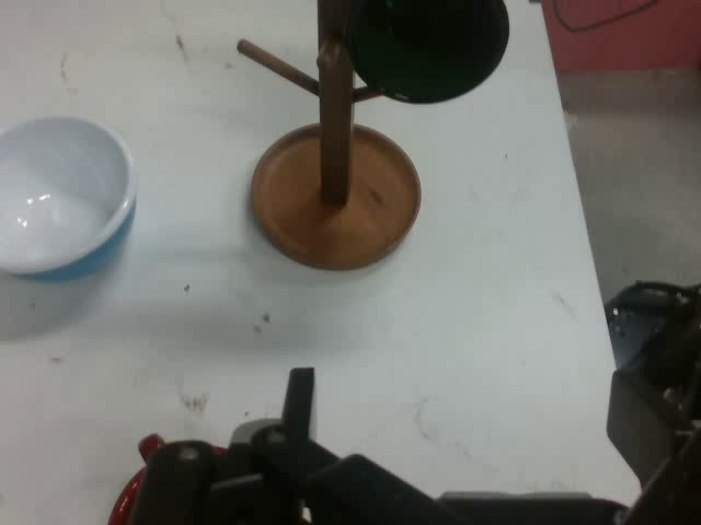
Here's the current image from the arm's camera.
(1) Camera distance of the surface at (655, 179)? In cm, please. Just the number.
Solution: 129.5
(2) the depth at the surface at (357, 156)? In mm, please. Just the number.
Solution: 610
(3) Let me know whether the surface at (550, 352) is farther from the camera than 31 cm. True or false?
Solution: true
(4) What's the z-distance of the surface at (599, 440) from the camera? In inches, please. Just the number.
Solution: 19.6
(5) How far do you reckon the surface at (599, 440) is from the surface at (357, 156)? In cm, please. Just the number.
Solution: 31.2
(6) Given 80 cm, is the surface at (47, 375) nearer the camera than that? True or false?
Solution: true
